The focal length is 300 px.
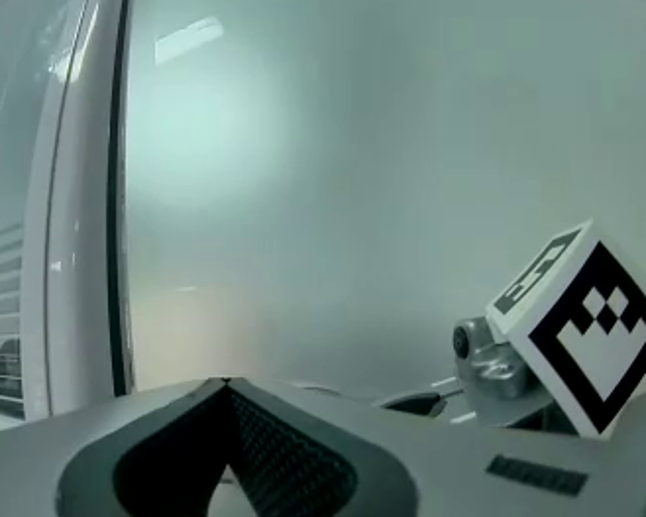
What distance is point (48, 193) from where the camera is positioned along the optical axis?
0.175 m

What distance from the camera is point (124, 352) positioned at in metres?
0.203

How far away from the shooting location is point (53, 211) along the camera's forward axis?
0.569ft

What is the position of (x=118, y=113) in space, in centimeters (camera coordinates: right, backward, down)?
(-21.0, -24.1, -15.9)

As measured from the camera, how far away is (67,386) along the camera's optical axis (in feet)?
0.495

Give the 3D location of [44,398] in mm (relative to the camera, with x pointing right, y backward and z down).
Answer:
(-197, -146, 114)

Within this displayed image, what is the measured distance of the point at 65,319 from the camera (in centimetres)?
16.2

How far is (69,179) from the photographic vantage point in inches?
7.16

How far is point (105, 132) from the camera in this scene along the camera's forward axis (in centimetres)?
21.7

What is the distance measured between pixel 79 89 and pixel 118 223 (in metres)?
0.152

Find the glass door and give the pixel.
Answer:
[379, 128]

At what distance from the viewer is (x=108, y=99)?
0.745ft

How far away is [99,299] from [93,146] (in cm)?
14.5
